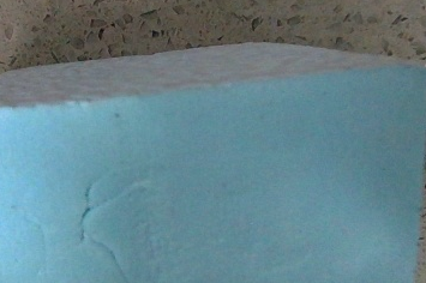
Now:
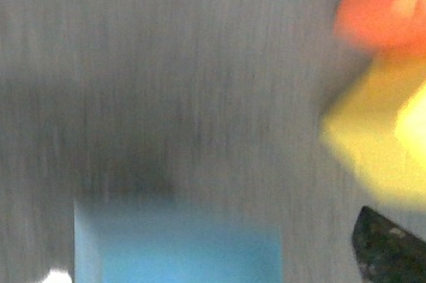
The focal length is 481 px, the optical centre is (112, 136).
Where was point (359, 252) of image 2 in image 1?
on the gripper
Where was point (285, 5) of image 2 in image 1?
out of view
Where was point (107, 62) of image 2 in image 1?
out of view
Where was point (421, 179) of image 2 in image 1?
out of view
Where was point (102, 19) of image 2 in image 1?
out of view
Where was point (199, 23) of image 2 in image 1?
out of view
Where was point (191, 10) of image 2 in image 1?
out of view
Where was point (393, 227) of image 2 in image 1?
on the gripper
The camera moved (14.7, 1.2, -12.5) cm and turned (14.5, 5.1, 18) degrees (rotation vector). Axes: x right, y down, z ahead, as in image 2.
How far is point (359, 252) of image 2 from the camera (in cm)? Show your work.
In image 1: it moves with the camera, so can't triangulate
Depth ≈ 9.9 cm
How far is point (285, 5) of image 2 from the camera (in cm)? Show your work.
In image 1: out of view, so can't triangulate
Depth ≈ 29.8 cm
